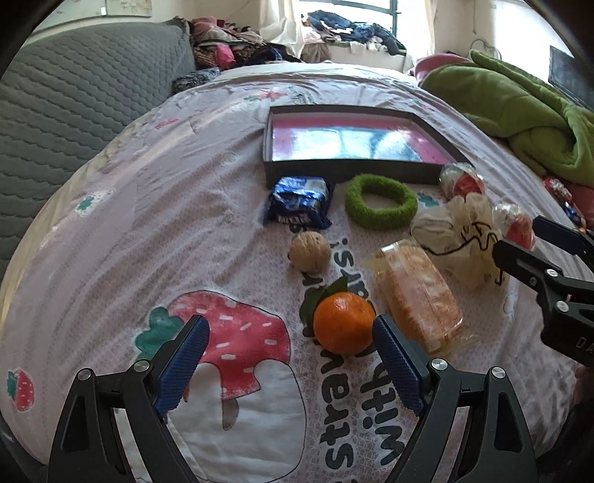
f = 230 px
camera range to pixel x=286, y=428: 11cm.
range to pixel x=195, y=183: 25cm.
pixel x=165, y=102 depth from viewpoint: 62cm.
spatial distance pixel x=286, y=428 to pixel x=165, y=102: 98cm.
